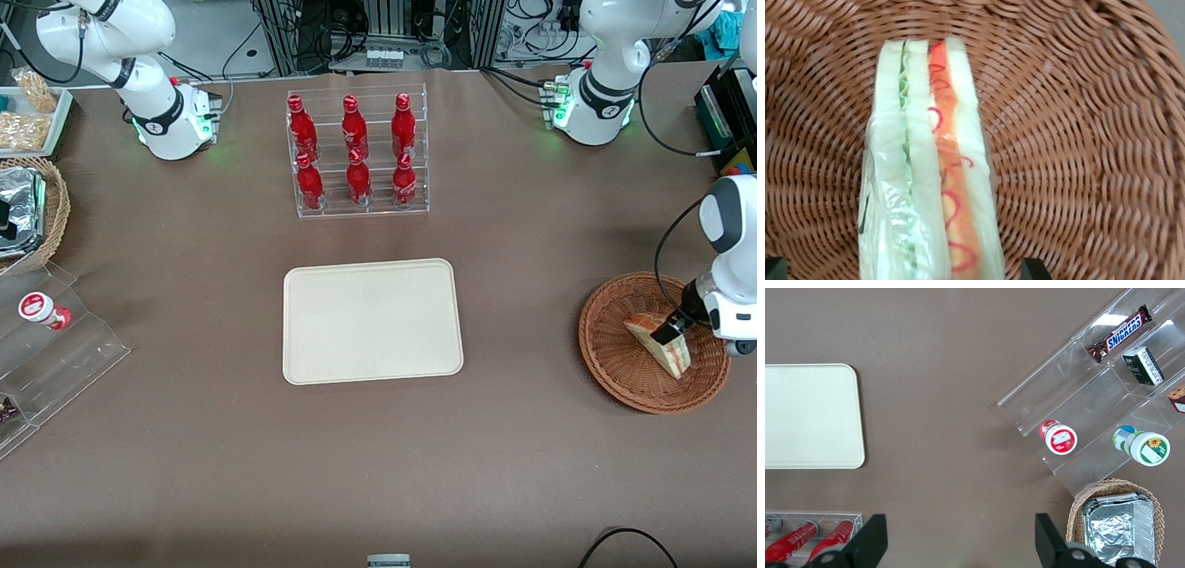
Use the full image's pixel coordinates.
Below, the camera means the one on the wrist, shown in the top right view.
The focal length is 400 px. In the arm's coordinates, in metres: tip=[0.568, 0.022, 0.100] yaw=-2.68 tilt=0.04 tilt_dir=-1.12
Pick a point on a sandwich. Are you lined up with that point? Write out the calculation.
Sandwich: pixel (928, 194)
Where the gripper would land: (906, 263)
Gap right in the picture ~ 0.010 m
Gap up in the picture ~ 0.031 m
Picture right, in the arm's axes = (cos(yaw), sin(yaw)) = (cos(-2.68), sin(-2.68)) = (-0.895, -0.445)
Picture up, in the arm's axes = (-sin(yaw), cos(yaw)) = (0.445, -0.895)
Move = gap right * picture right + gap up * picture up = 0.010 * (-0.895, -0.445) + 0.031 * (0.445, -0.895) = (0.005, -0.032) m
Target = tip + move = (0.568, 0.022) + (0.005, -0.032) = (0.573, -0.010) m
Distance to move = sqrt(0.005**2 + (-0.032)**2) = 0.032 m
Lined up (within 0.02 m)? 0.032 >= 0.02, so no
